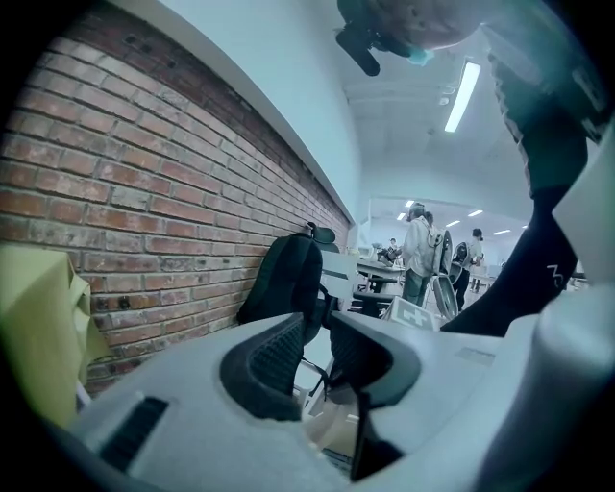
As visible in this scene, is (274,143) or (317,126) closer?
(274,143)

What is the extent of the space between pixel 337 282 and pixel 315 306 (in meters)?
0.180

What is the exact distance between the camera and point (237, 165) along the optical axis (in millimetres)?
540

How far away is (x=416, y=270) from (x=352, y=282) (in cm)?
90.9

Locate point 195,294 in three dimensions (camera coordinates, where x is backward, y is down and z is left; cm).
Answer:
(-44.2, 19.6, 43.2)

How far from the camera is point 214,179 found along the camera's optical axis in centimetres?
46.3

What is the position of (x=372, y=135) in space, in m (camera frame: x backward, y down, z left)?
(-2.316, -2.056, -1.180)

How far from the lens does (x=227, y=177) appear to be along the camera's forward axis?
509mm

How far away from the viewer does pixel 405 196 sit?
2.554 metres

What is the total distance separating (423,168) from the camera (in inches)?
93.34

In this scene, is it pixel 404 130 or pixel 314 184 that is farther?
pixel 404 130

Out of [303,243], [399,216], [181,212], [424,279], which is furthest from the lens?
[399,216]

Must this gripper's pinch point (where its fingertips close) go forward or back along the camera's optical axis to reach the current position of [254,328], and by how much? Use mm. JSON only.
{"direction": "back", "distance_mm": 28}

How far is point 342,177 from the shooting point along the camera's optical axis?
1.526 meters

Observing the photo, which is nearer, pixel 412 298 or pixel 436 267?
pixel 436 267

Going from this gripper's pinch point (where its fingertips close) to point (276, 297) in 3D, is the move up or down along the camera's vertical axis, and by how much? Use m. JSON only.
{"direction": "down", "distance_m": 0.184}

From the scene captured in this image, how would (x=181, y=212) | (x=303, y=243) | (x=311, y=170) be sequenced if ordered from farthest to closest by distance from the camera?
(x=311, y=170) > (x=303, y=243) > (x=181, y=212)

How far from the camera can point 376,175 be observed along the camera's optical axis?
2789 millimetres

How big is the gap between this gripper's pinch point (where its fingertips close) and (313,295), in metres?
0.544

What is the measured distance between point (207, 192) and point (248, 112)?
0.429m

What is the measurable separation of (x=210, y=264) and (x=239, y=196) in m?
0.311

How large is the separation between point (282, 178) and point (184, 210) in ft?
1.923

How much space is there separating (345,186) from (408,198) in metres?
1.775

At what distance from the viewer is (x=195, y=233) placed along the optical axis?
43.2 centimetres

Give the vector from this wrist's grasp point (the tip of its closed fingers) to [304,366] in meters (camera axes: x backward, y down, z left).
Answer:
(-0.307, 0.383, 0.033)

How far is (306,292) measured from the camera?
0.618 m

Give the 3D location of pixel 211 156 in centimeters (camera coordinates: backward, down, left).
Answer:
(-42.9, -31.9, 36.6)
